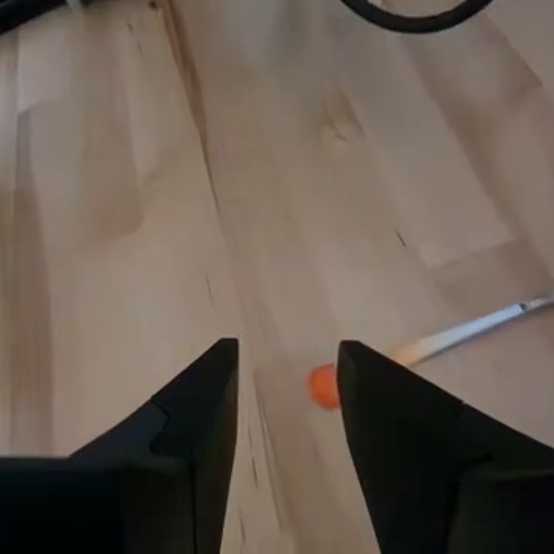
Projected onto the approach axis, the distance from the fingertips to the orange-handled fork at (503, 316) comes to 10 cm.
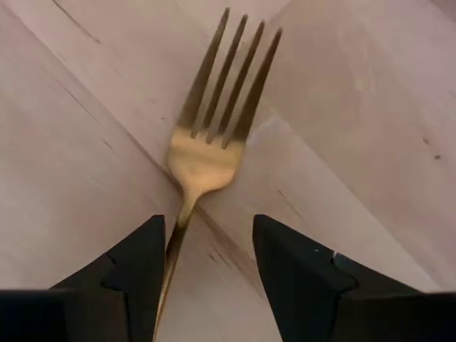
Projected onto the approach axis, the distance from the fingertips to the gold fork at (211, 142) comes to 1 cm.
